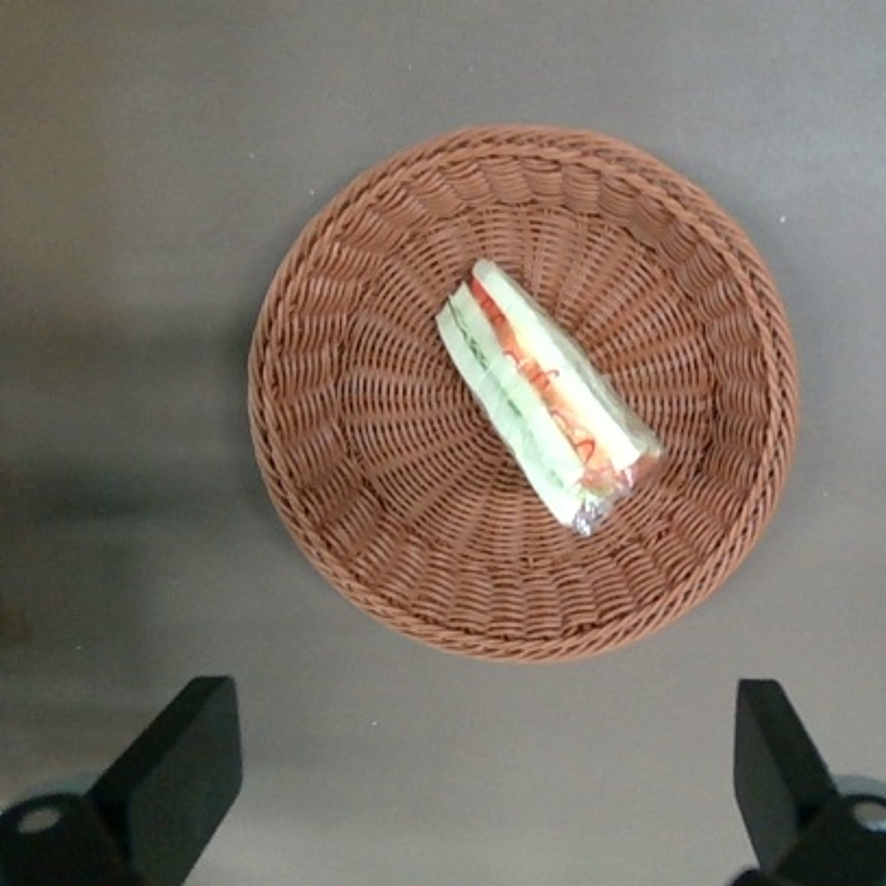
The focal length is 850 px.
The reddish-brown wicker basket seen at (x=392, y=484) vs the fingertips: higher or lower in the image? Higher.
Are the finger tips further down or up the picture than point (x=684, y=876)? Up.
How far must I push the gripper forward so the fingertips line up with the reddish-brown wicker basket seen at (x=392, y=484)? 34.1cm.
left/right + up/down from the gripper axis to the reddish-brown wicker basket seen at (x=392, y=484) Left 8.4cm, then down 4.3cm.
